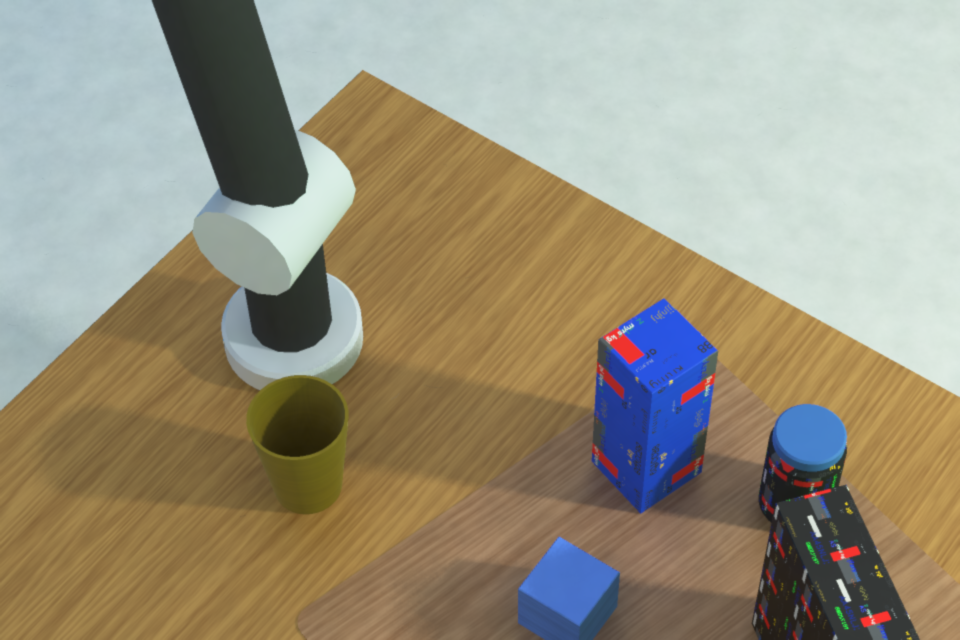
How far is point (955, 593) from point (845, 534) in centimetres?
24.8

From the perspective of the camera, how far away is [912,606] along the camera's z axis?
1.769 metres

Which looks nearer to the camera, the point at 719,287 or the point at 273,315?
the point at 273,315

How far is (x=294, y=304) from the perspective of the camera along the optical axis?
1.845 meters

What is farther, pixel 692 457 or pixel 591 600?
pixel 692 457

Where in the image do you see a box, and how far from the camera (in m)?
[652, 404], 1.689 m

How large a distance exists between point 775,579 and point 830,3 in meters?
1.694

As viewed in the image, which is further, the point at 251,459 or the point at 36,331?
the point at 36,331

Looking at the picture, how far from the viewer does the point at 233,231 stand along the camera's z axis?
68.69 inches

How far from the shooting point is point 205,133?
5.530 feet

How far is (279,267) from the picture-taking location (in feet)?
5.747

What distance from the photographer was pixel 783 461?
1741 mm

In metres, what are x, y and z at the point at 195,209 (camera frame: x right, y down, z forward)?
(-0.415, -0.161, 2.925)

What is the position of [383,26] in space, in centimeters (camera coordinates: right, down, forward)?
(-15.1, -46.0, 314.2)

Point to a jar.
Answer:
(802,455)

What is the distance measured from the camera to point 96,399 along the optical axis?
1.916 meters

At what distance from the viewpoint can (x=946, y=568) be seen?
70.60 inches

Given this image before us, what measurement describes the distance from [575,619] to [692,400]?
21.4 centimetres

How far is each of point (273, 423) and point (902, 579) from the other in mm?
580
